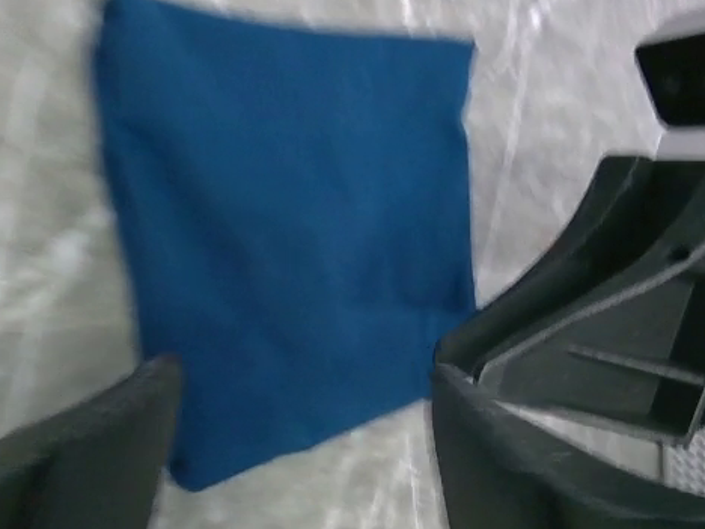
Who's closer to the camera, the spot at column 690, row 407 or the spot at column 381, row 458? The spot at column 690, row 407
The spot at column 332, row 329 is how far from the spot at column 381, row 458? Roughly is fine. 97 mm
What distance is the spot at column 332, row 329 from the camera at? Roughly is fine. 295 mm
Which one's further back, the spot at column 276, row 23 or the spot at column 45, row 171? The spot at column 276, row 23
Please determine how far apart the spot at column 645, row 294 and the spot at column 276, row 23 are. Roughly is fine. 209 mm
